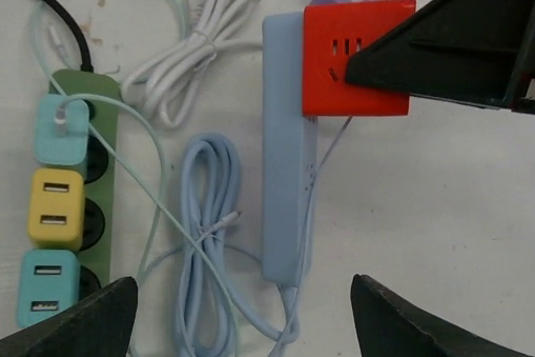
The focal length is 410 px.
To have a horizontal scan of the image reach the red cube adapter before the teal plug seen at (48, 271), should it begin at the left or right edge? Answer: right
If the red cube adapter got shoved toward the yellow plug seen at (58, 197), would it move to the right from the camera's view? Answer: no
